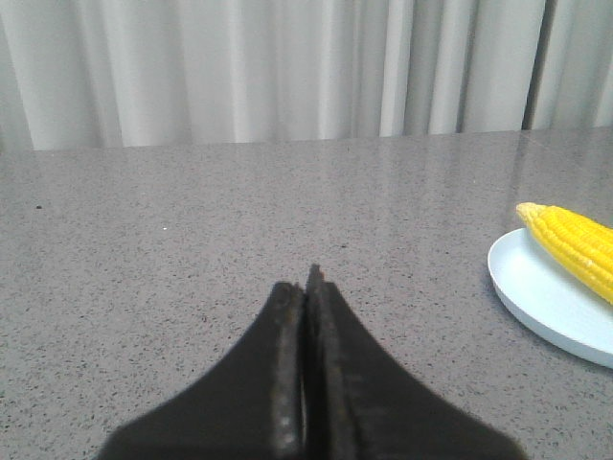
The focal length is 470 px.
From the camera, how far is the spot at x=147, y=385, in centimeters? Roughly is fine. It's roughly 31 centimeters from the lens.
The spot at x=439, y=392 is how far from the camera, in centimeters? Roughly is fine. Maybe 30 centimeters.
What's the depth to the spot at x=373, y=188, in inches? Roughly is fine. Roughly 23 inches.
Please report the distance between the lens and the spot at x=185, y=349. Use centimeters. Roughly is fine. Approximately 34 centimeters.
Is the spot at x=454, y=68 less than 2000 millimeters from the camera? yes
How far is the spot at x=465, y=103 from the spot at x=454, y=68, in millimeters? Roughly 72 millimeters in a straight line.
